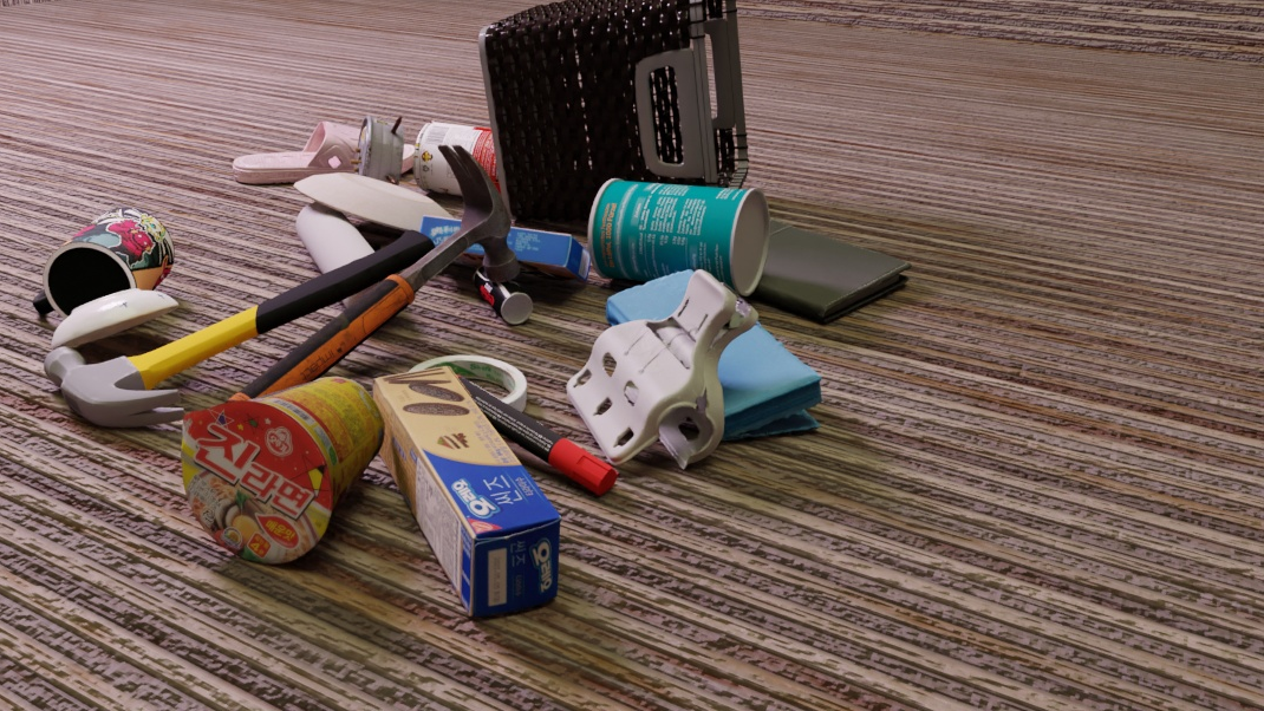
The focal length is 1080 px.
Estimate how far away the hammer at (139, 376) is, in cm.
87.4
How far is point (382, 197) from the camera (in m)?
1.145
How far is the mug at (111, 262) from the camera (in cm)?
97.5
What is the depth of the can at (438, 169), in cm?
131.3
